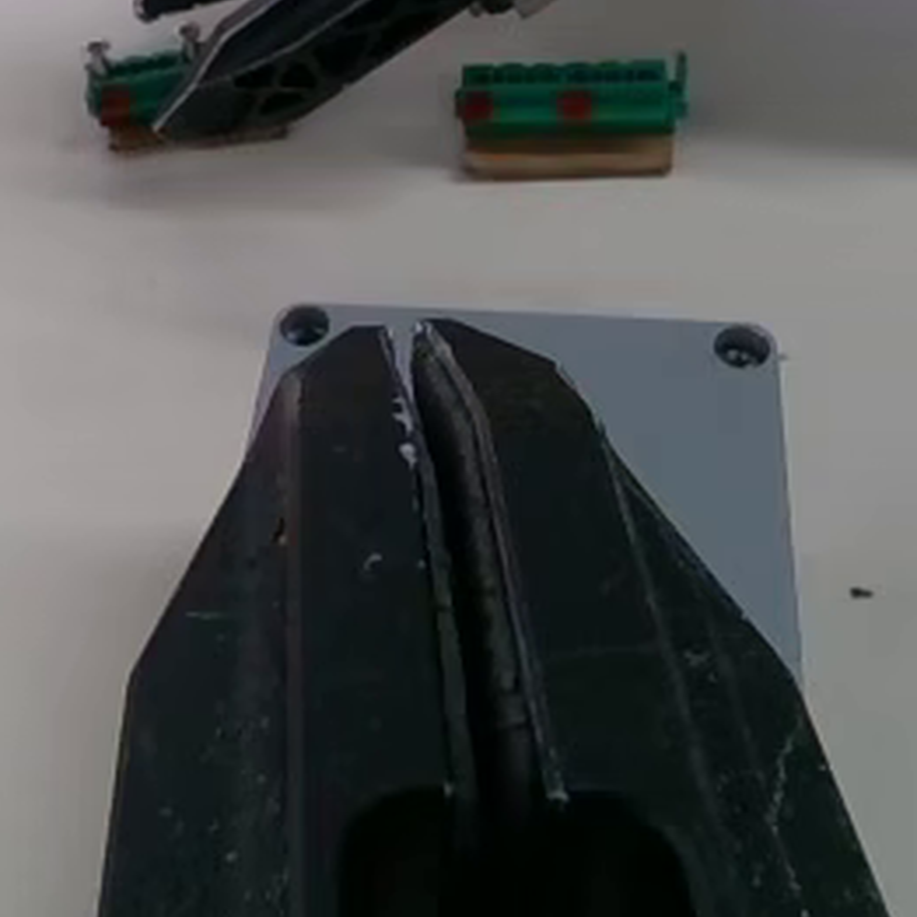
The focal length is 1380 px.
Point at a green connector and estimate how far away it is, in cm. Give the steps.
Location: (554, 99)
Opposite edges: (456, 107), (683, 94)
Span in pixels = sqrt((683 - 456)**2 + (107 - 94)**2) = 227 px
Physical span ~ 4.7 cm
Distance from the camera = focal length * physical span / span in pixels = 1380 * 4.7 / 227 = 28.6 cm
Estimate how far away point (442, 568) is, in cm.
6.9
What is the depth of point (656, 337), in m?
0.18
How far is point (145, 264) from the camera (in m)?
0.29
